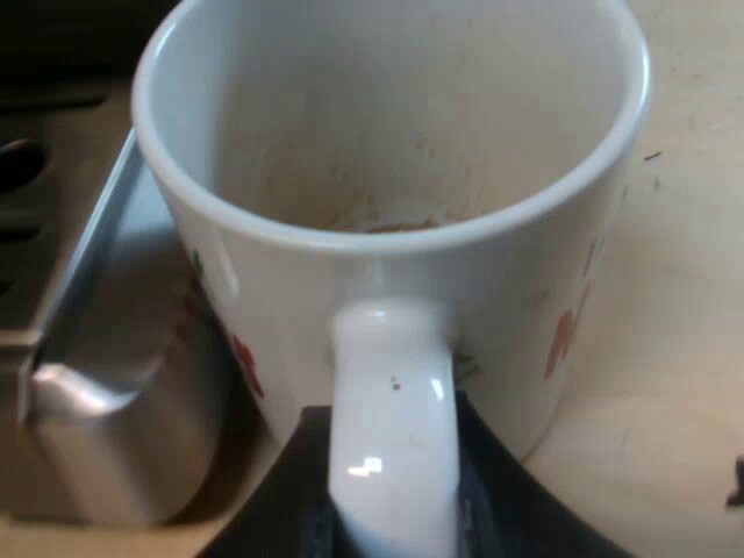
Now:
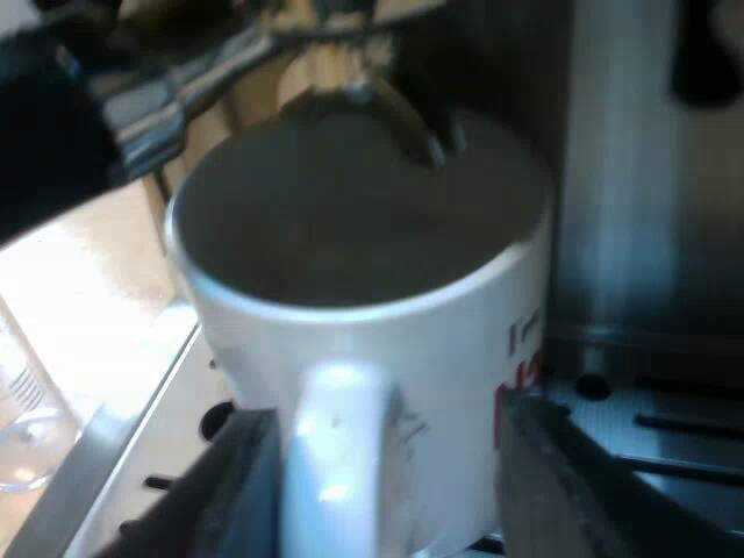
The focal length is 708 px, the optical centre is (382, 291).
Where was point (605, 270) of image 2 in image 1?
out of view
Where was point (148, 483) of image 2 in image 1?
out of view
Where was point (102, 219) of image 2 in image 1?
out of view
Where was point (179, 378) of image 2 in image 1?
out of view
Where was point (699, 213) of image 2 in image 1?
out of view
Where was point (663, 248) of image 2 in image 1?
out of view
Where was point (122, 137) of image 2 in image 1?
out of view
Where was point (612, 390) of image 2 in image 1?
out of view
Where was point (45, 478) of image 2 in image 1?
out of view
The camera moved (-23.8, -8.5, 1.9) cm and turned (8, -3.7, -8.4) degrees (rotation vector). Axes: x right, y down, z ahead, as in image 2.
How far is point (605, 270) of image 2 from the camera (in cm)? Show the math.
Match in image 1: out of view, so can't triangulate
Estimated depth: about 21.5 cm
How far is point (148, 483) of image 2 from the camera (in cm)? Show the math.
Match in image 1: out of view, so can't triangulate
Estimated depth: about 21.4 cm
